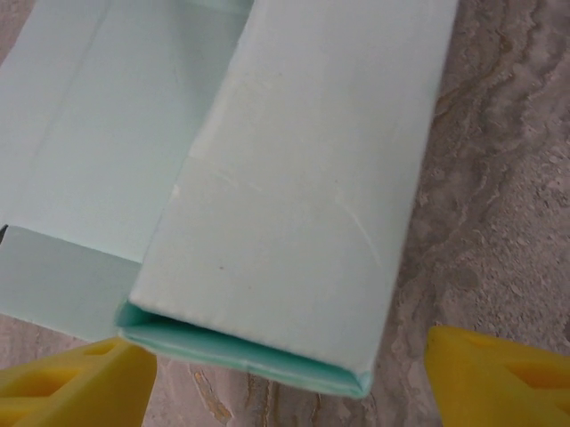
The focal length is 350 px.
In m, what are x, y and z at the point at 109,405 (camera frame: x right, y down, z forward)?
(-0.037, 0.040, 0.072)

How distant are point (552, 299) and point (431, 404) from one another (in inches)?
2.86

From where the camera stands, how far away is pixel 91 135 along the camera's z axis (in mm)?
171

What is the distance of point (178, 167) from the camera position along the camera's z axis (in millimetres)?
168

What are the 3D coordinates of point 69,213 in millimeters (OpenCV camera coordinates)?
(-102, 0, 163)

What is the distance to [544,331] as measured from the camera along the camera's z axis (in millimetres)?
152

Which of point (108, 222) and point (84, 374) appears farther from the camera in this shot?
point (108, 222)

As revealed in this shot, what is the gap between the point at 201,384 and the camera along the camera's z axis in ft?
0.483

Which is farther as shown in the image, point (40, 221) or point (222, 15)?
point (222, 15)

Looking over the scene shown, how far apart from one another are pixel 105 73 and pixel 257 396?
17.4 cm

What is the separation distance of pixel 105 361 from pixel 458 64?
20.0cm

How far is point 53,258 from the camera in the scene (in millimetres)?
159

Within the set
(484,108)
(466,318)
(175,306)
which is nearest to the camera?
(175,306)

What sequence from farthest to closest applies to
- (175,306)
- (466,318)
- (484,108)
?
1. (484,108)
2. (466,318)
3. (175,306)

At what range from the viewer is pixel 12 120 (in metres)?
0.173

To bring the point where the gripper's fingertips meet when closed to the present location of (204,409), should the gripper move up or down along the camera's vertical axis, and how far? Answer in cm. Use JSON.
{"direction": "down", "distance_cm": 4.7}

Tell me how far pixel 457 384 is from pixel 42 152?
19.6cm

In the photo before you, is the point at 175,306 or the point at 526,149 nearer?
the point at 175,306

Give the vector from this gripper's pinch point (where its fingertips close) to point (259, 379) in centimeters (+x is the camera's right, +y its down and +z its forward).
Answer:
(-1.2, 3.5, 5.4)

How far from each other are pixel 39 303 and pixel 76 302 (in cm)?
1.6

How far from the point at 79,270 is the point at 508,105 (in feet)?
0.731

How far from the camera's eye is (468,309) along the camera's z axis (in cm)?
15.4

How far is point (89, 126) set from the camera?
0.566 feet

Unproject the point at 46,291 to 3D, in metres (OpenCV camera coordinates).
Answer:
(-0.108, 0.035, 0.155)

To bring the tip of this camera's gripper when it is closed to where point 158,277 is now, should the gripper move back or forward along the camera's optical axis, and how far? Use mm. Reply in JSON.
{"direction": "back", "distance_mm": 38}

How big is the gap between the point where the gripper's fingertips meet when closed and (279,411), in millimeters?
71

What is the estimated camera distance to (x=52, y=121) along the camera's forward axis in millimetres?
173
